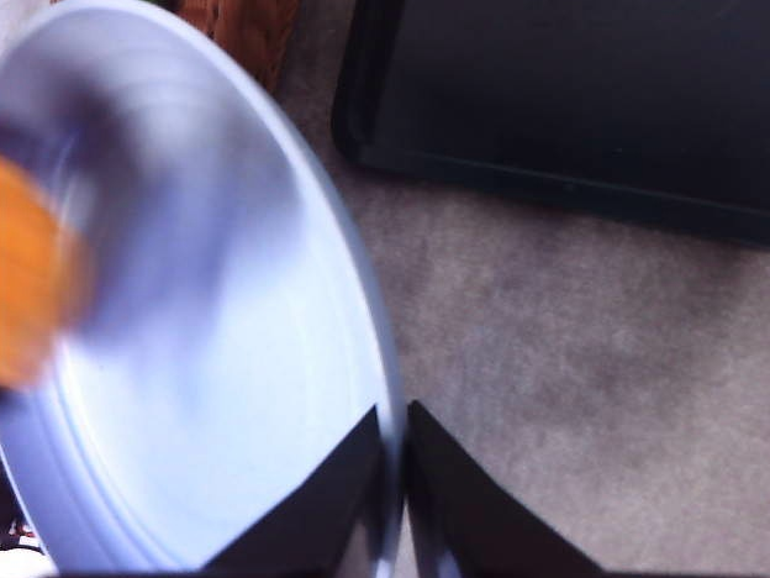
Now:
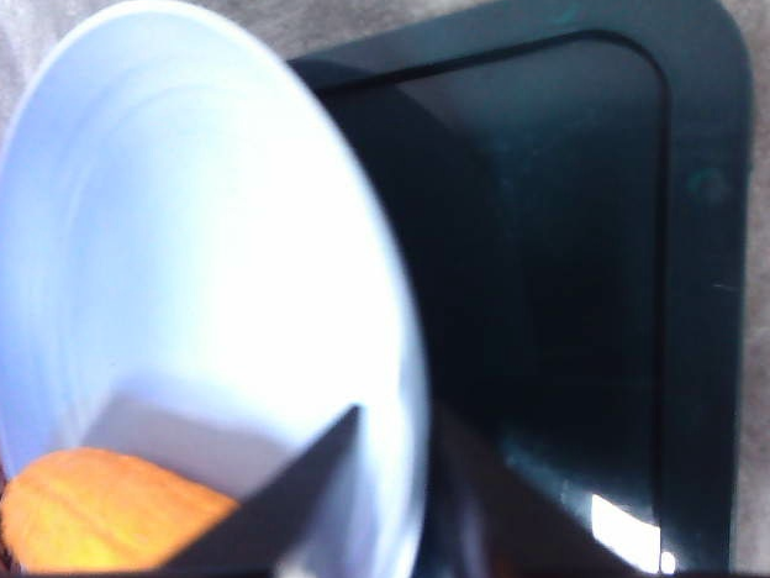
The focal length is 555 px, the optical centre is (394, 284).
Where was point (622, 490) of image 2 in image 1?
out of view
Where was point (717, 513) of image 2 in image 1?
out of view
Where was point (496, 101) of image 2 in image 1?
out of view
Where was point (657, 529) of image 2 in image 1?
out of view
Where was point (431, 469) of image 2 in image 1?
on the gripper
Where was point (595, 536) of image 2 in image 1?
on the gripper
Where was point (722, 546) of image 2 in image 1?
out of view
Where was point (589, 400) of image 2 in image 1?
out of view
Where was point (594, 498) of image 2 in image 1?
out of view
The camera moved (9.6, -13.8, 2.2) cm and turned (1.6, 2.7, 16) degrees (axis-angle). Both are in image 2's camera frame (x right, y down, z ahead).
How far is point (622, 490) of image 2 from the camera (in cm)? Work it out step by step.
In image 1: out of view, so can't triangulate
Depth ≈ 11.5 cm
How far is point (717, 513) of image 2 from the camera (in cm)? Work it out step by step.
In image 1: out of view, so can't triangulate
Depth ≈ 10.3 cm
